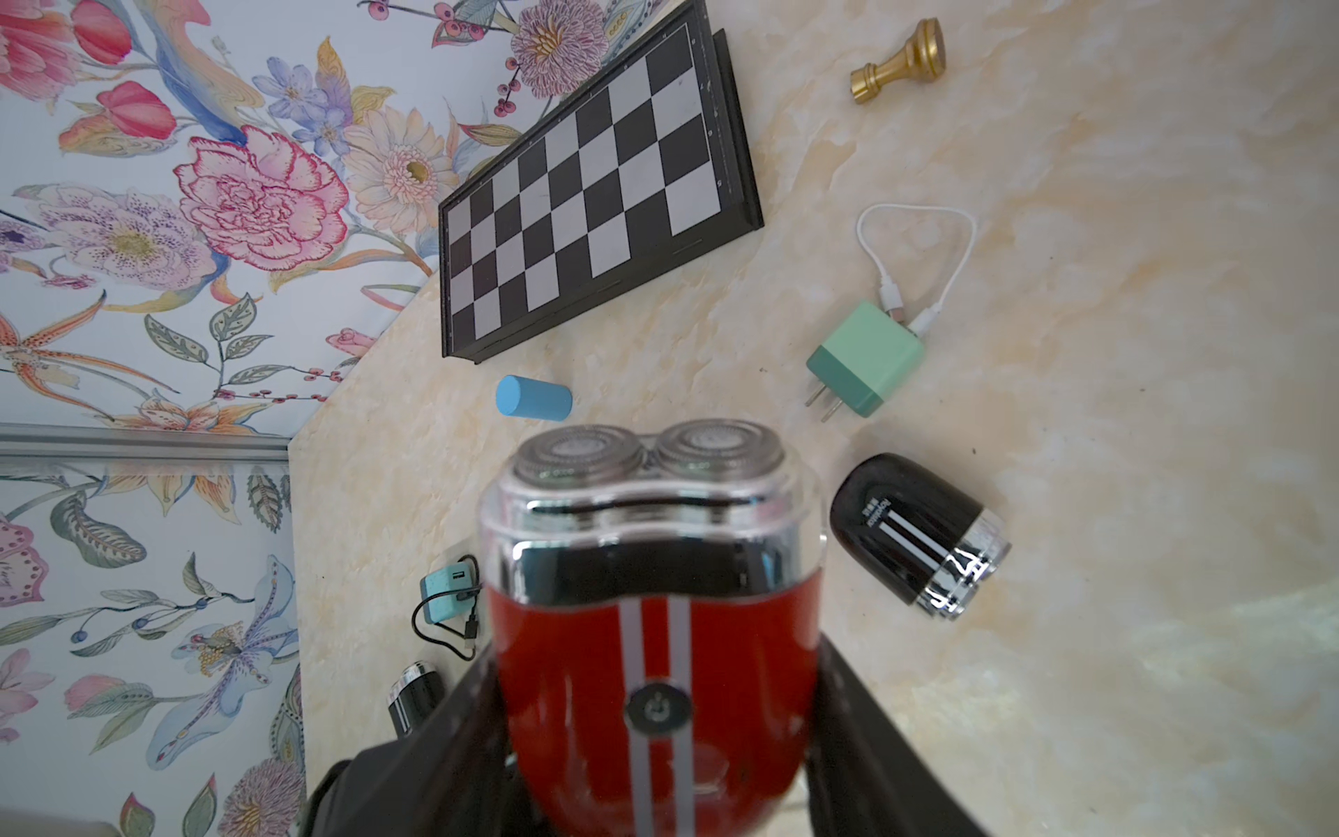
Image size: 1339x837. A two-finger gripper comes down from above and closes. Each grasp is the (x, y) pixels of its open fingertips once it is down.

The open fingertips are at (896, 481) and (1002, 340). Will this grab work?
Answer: No

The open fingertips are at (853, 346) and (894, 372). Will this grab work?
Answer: No

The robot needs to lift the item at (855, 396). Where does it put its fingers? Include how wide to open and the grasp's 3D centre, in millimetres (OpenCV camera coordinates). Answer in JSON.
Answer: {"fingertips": [[825, 329], [917, 402]], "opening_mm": 65, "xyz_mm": [123, -20, 267]}

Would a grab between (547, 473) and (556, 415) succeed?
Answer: No

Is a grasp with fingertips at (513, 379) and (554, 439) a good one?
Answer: Yes

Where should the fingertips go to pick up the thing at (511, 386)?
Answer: [[533, 434], [544, 368]]

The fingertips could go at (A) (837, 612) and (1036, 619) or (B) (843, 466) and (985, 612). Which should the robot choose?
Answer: B

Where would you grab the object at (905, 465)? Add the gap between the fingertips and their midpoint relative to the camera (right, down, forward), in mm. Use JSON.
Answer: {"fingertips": [[867, 591], [956, 460]], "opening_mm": 79, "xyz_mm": [134, 61, 244]}

